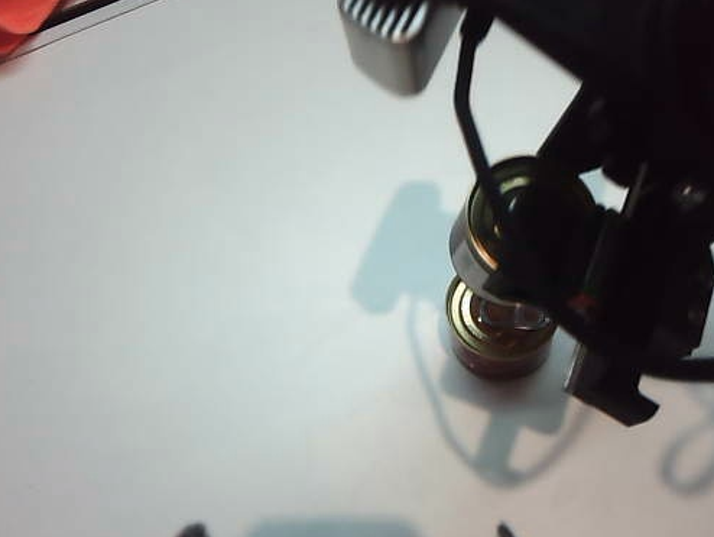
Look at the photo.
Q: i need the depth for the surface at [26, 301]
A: 15.7 inches
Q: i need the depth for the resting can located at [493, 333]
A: 11.7 inches
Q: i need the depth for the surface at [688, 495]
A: 11.2 inches
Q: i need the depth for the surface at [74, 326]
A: 15.1 inches
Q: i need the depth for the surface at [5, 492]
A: 13.6 inches
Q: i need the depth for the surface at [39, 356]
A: 14.9 inches
